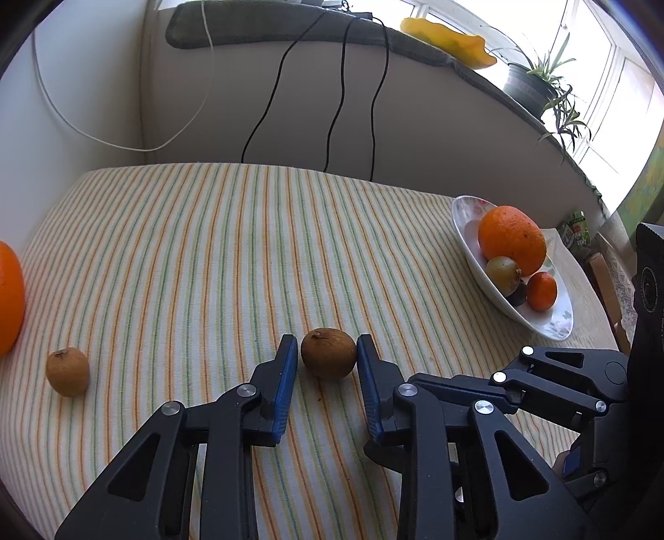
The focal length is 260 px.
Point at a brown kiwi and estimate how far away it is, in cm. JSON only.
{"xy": [328, 353], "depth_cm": 10.8}
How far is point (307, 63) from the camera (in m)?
0.251
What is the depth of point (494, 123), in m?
0.347
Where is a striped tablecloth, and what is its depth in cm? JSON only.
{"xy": [232, 249], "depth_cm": 15.4}
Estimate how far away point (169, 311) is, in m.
0.117
